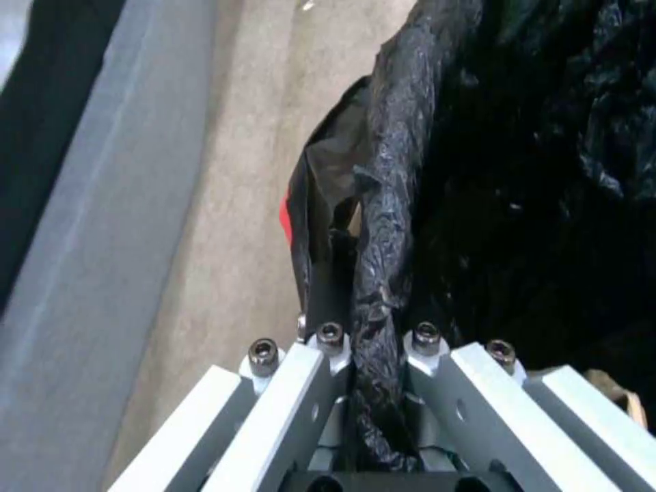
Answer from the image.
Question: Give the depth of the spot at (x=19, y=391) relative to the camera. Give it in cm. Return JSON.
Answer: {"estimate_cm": 29.9}

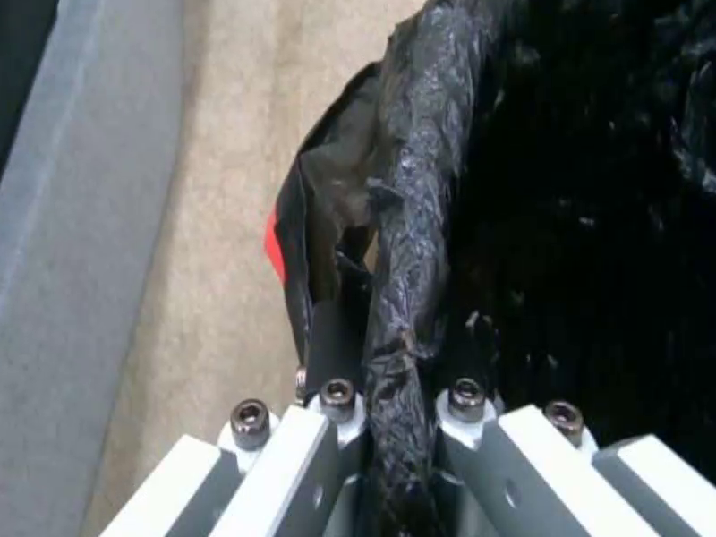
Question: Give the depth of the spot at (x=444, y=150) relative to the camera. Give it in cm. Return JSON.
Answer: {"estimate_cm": 11.3}

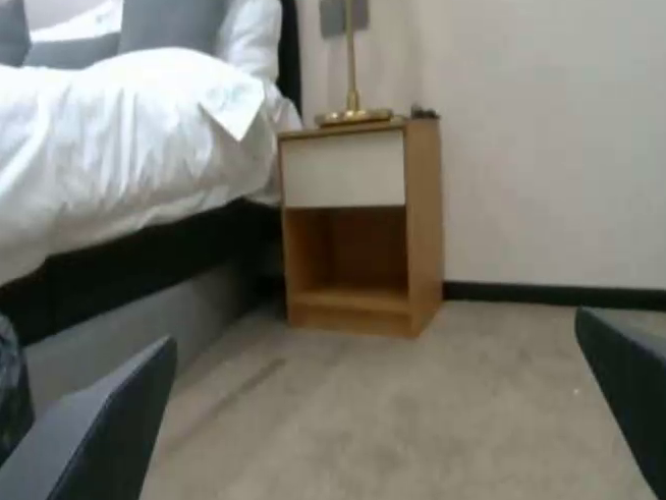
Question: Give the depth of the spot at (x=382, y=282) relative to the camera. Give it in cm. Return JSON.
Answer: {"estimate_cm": 157.2}

